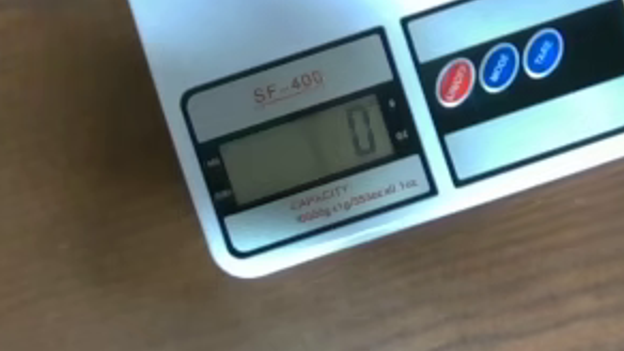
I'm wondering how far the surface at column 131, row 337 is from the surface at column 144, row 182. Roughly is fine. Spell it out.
five centimetres
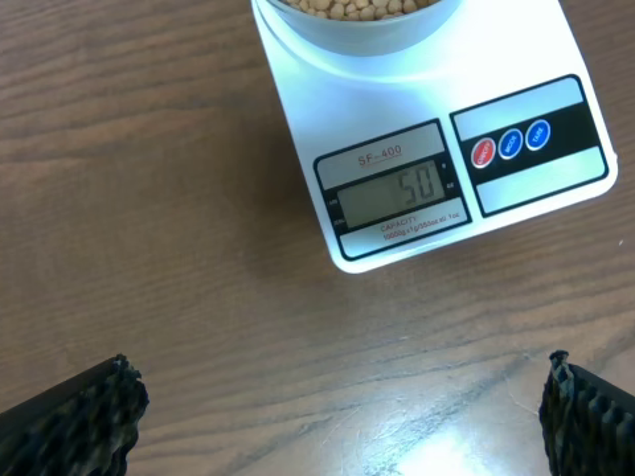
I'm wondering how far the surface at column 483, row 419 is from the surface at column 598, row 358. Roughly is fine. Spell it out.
seven centimetres
